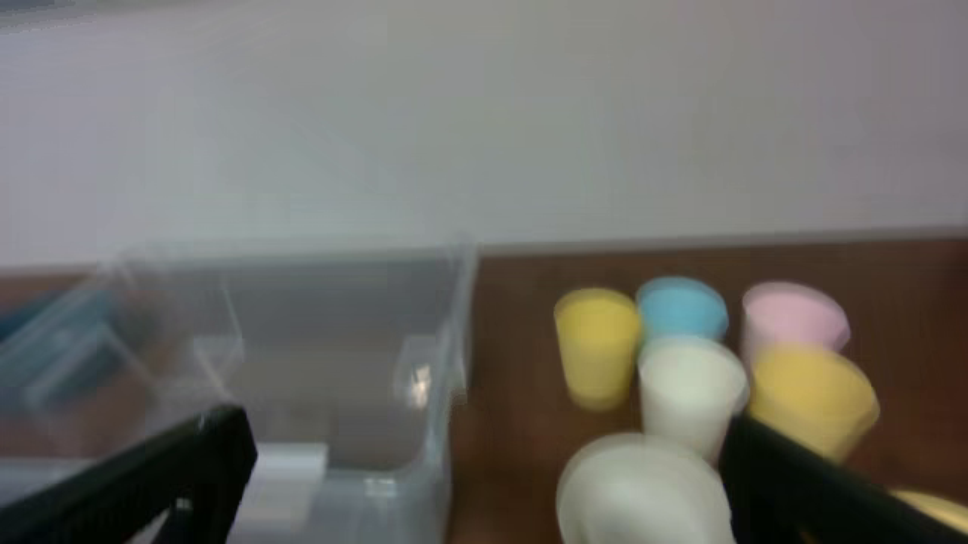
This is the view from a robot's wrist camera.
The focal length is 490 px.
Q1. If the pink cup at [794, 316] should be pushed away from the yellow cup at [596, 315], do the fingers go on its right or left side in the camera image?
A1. left

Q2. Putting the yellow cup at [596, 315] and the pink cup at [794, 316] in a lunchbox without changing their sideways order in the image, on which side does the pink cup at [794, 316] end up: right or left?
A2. right

